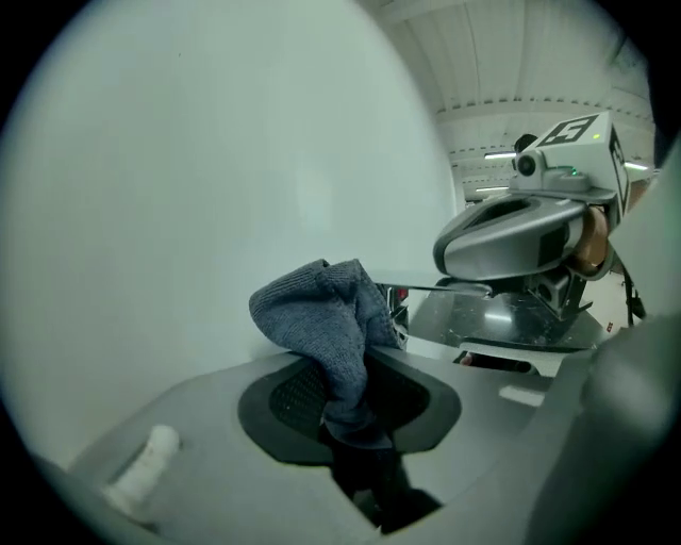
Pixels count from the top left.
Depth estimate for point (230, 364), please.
Estimated at 9.2 cm.
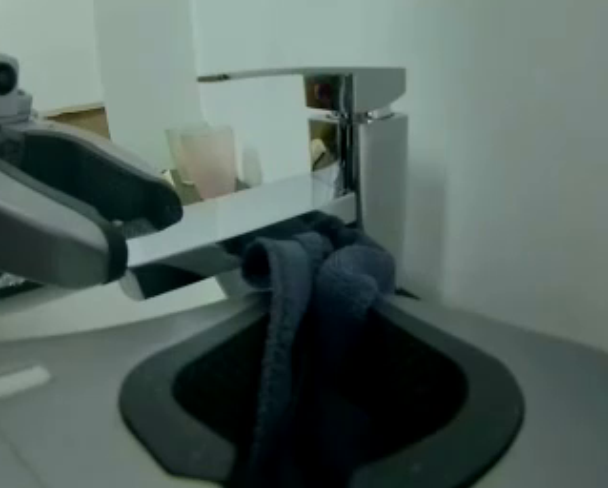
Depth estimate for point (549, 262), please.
Estimated at 14.5 cm.
